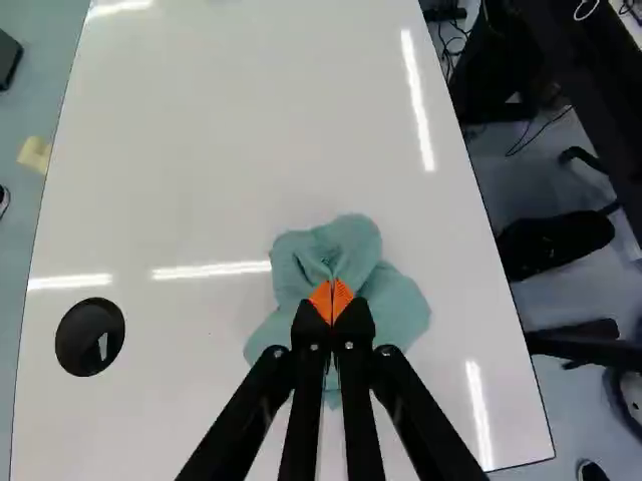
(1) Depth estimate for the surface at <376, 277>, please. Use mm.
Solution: 283 mm
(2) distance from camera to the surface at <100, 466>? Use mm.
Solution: 228 mm
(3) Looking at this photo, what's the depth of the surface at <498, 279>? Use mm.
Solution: 291 mm
